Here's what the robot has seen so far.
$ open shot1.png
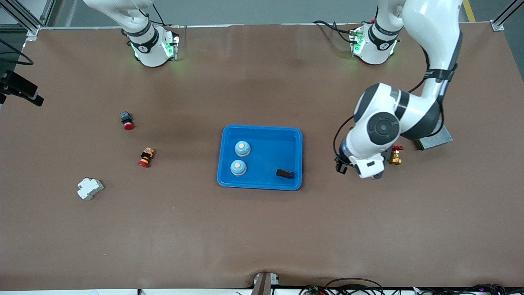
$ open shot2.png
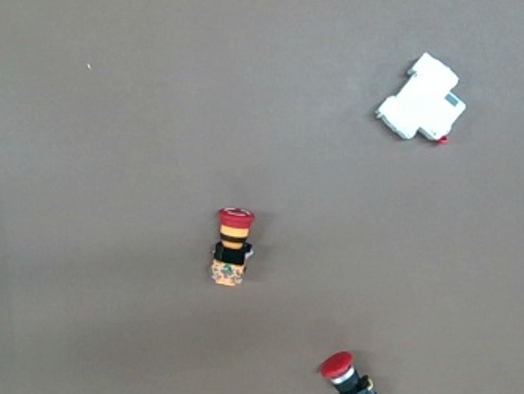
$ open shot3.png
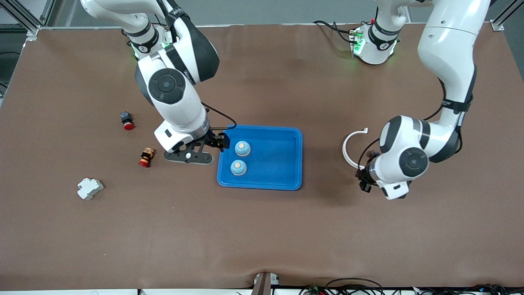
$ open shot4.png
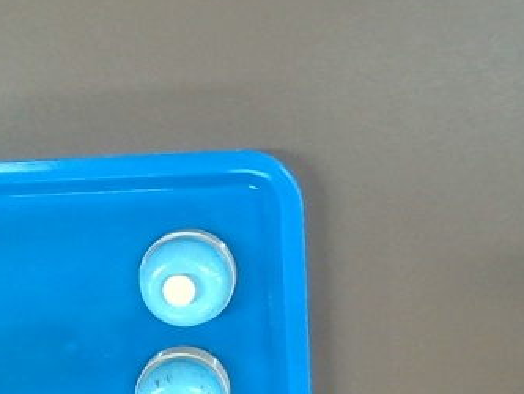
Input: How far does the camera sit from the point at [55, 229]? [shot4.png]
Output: approx. 42.0 cm
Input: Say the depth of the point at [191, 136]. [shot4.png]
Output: approx. 41.2 cm
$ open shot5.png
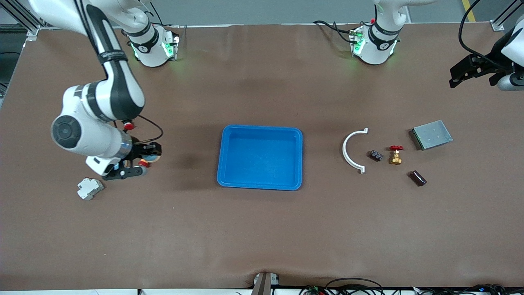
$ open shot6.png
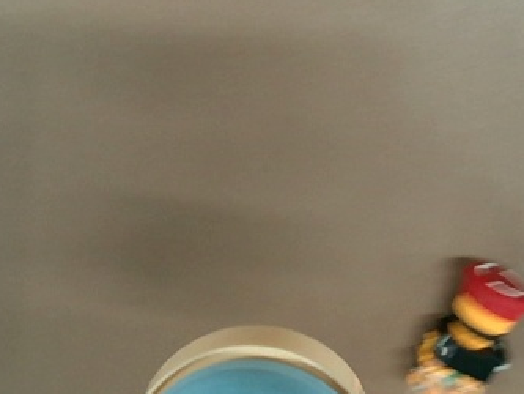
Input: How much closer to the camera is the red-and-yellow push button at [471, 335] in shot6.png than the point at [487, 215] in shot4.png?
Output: 10.1 cm
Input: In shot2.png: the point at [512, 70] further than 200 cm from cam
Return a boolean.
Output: false
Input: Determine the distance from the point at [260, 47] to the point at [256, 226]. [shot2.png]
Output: approx. 18.7 cm
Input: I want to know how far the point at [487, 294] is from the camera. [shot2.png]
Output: approx. 64.3 cm
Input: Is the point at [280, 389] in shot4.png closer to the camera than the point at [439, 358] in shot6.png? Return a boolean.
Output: false
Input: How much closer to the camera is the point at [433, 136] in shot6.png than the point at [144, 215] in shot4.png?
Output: 11.2 cm
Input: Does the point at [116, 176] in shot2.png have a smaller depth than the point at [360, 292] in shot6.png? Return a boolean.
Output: false
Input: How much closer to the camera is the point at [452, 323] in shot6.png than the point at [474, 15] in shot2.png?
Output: 30.7 cm
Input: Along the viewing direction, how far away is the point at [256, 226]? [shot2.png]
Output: approx. 65.6 cm
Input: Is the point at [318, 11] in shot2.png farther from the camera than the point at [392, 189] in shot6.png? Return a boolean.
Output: true
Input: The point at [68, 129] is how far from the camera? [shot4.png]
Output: approx. 41.6 cm
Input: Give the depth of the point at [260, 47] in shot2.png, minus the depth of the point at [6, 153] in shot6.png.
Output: 29.8 cm
